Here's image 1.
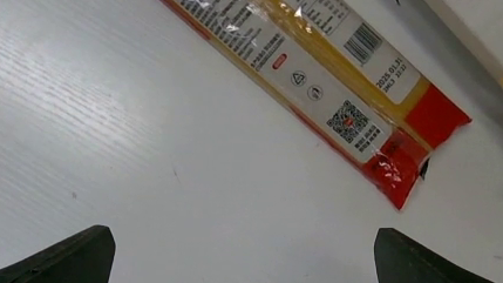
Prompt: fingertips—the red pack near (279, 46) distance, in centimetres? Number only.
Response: 20.4

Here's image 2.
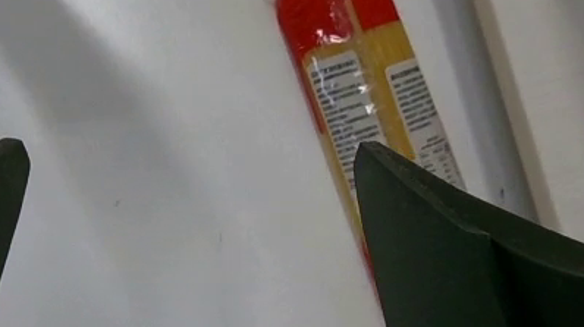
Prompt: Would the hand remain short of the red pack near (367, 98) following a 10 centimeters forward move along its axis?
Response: Yes

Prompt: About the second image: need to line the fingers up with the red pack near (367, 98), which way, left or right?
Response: right

